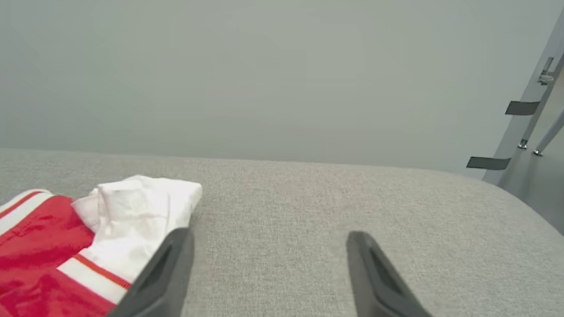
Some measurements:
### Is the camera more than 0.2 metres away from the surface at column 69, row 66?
yes

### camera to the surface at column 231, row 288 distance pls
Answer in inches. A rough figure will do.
roughly 9 inches

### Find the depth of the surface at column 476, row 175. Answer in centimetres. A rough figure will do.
roughly 65 centimetres

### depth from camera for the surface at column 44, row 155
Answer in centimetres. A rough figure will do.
roughly 35 centimetres

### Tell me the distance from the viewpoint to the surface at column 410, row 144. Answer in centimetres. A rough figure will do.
roughly 61 centimetres

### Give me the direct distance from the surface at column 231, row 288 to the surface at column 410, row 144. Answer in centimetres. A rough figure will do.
roughly 46 centimetres

